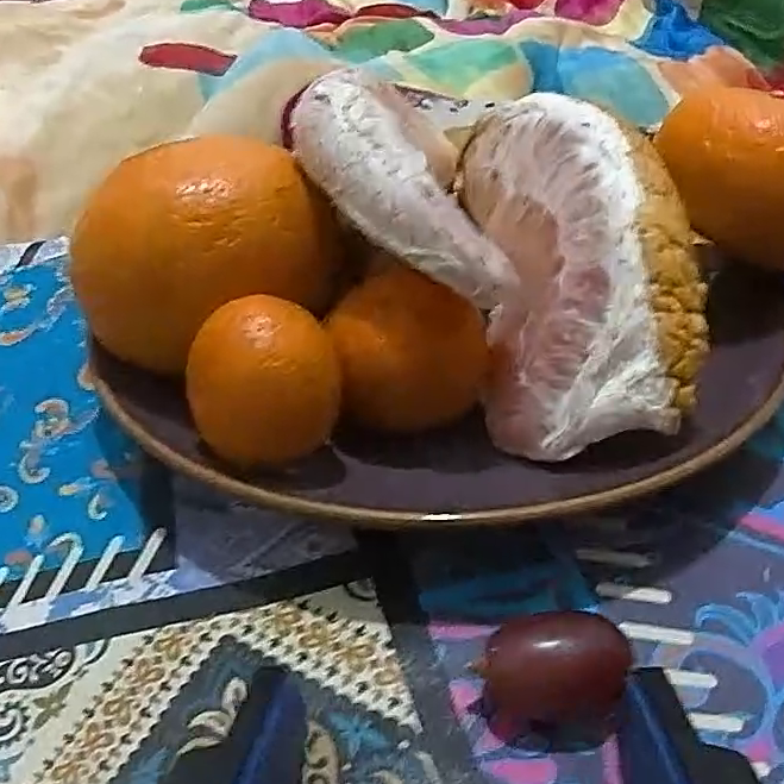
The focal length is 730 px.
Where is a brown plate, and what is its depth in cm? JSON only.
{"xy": [747, 430], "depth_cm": 14.2}
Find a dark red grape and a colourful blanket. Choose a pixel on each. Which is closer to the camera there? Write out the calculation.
Dark red grape: at (558, 668), depth ≈ 11.5 cm
Colourful blanket: at (581, 7), depth ≈ 73.1 cm
Compare the depths: 11.5 < 73.1
Answer: dark red grape
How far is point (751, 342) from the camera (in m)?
0.17
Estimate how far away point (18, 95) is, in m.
0.42
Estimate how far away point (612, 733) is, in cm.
12.1
